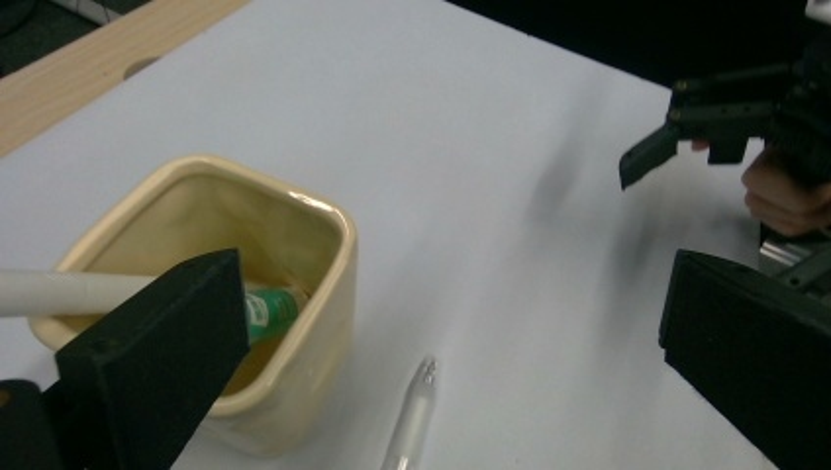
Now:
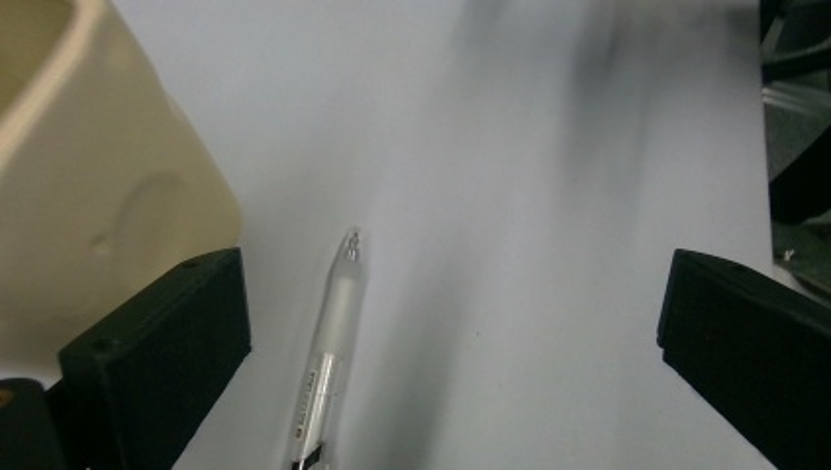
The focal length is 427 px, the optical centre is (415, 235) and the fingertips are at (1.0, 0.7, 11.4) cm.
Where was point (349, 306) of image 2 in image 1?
[422, 420]
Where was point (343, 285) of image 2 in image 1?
[419, 403]
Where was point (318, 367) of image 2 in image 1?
[395, 468]
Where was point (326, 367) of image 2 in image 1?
[401, 468]
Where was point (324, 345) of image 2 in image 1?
[400, 450]
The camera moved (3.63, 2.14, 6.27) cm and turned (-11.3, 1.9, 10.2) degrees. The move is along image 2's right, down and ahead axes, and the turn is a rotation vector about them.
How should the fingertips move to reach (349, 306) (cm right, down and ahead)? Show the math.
Same point in image 1: (422, 420)
Lens distortion: small
Corrected for the turn = (422, 420) rotated by (11.3, -1.9, -10.2) degrees = (431, 324)
Disparity in x = 431 − 349 = 82 px
Pixels from centre = 431 − 415 = 16 px
Depth = (focal length × move right − pixels from centre × move ahead) ÷ disparity = (427 × 3.63 − 16 × 6.27) ÷ 82 = (1550.01 − 100.32) ÷ 82 = 1449.69 ÷ 82 = 17.7 cm
Right of the camera = (x − centre x) × depth ÷ focal length = (349 − 415) × 17.7 ÷ 427 = -2.7 cm
Down from the camera = (y − centre y) × depth ÷ focal length = (306 − 235) × 17.7 ÷ 427 = 2.9 cm
Offset = (right, down, depth) − fingertips = (-2.7, 2.9, 17.7) − (1.0, 0.7, 11.4) = (-3.7, 2.2, 6.3) cm
Between the fingers? no
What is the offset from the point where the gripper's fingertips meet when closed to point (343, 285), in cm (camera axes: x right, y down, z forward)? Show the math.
Same point in image 1: (419, 403)
Lens distortion: small
Corrected for the turn = (419, 403) rotated by (11.3, -1.9, -10.2) degrees = (426, 310)
Disparity in x = 426 − 343 = 83 px
Pixels from centre = 426 − 415 = 11 px
Depth = (focal length × move right − pixels from centre × move ahead) ÷ disparity = (427 × 3.63 − 11 × 6.27) ÷ 83 = (1550.01 − 68.97) ÷ 83 = 1481.04 ÷ 83 = 17.8 cm
Right of the camera = (x − centre x) × depth ÷ focal length = (343 − 415) × 17.8 ÷ 427 = -3.0 cm
Down from the camera = (y − centre y) × depth ÷ focal length = (285 − 235) × 17.8 ÷ 427 = 2.1 cm
Offset = (right, down, depth) − fingertips = (-3.0, 2.1, 17.8) − (1.0, 0.7, 11.4) = (-4.0, 1.4, 6.4) cm
Between the fingers? no
